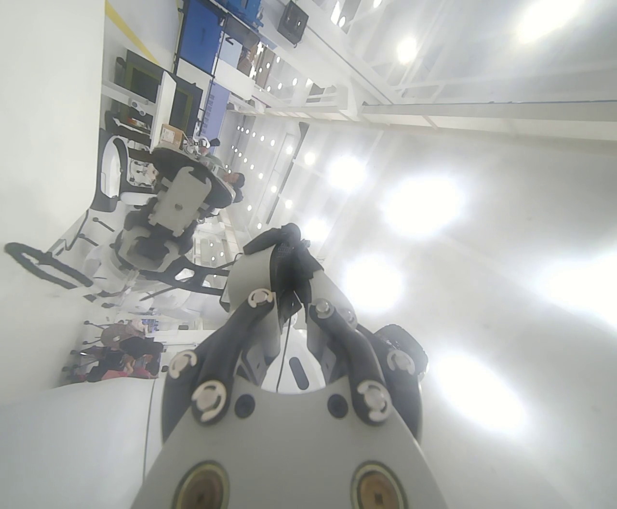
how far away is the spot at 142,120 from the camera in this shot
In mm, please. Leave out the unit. 2594
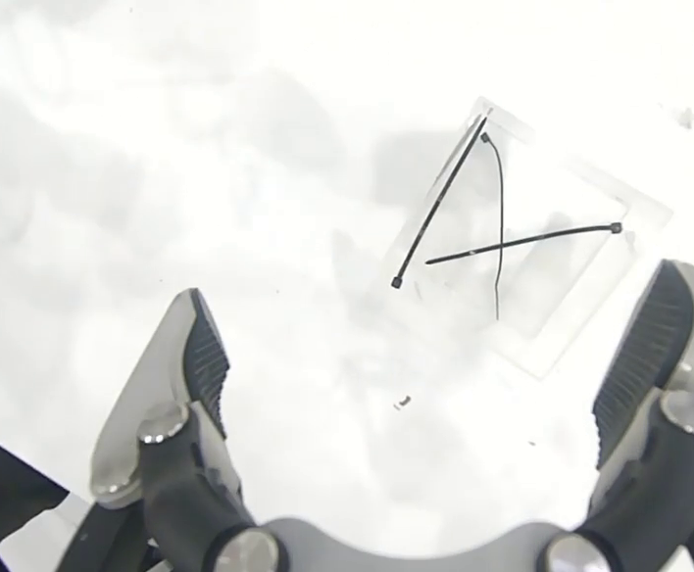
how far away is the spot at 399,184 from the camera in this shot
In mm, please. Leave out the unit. 227
